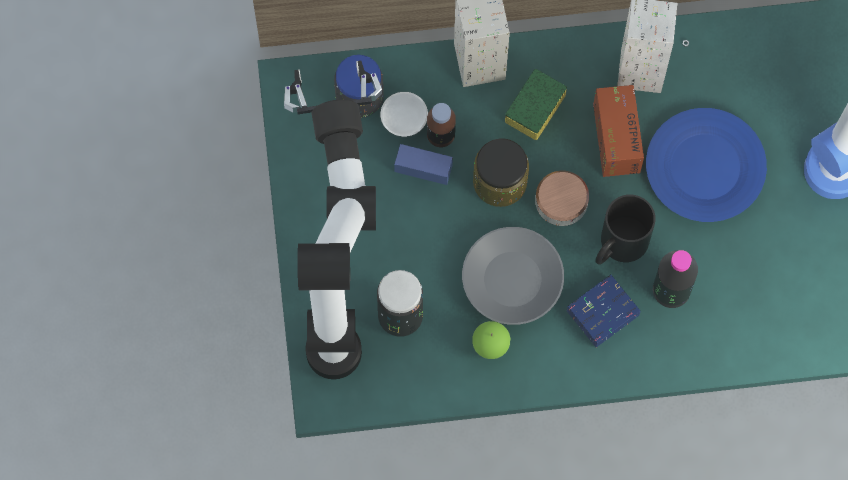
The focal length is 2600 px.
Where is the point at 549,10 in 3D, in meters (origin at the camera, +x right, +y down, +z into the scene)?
(0.249, -0.454, 5.150)

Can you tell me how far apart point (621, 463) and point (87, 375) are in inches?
40.52

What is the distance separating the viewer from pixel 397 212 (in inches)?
164.64

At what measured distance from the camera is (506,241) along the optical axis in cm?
415.5

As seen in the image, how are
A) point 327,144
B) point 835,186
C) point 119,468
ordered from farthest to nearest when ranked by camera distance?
1. point 119,468
2. point 835,186
3. point 327,144

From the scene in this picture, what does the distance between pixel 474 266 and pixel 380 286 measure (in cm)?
21.0

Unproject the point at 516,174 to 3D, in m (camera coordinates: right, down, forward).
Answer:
(0.146, -0.103, 4.096)

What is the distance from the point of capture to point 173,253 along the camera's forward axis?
16.513 feet

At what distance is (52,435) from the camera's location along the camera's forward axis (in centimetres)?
492.5

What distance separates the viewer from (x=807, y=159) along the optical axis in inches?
164.39

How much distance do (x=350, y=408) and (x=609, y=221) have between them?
1.682 feet

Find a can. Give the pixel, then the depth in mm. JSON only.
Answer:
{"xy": [562, 198], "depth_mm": 4152}

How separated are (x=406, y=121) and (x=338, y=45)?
96.8 centimetres

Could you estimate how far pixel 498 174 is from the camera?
4.096m

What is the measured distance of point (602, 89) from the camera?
4.164 m

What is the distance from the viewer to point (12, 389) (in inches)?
194.95

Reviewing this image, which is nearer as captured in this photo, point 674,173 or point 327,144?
point 327,144

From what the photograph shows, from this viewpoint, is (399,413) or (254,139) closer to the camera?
(399,413)
